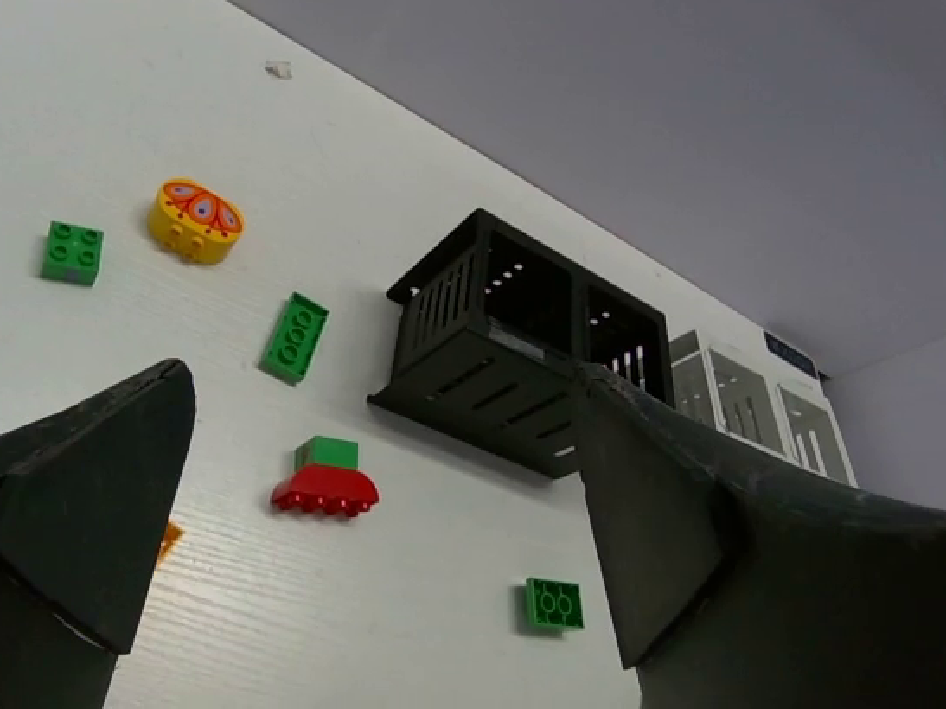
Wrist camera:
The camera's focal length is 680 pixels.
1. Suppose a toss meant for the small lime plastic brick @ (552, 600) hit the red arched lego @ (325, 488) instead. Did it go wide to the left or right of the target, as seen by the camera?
Left.
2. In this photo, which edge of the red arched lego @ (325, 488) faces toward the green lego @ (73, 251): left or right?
Left.
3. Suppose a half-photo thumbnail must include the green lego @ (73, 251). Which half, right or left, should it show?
Left.
